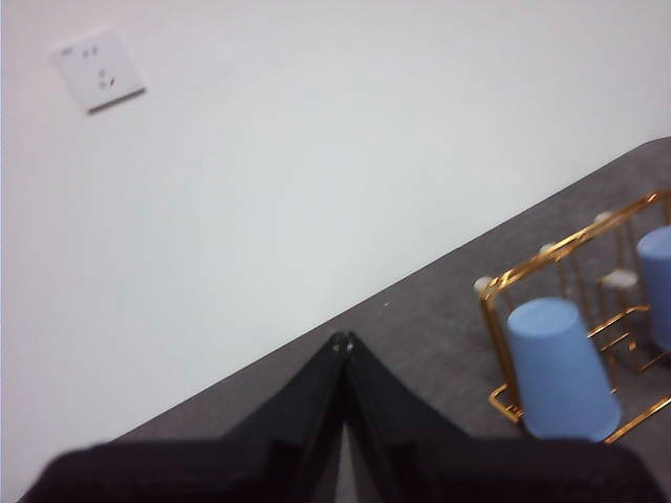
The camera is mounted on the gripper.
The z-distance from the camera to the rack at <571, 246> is 0.471 m.
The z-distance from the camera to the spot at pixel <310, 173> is 0.788 m.
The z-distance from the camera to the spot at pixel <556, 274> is 0.732 m.
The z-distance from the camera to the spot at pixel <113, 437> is 0.785 m.
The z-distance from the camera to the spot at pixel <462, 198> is 0.904 m.
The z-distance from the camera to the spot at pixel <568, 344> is 0.383 m.
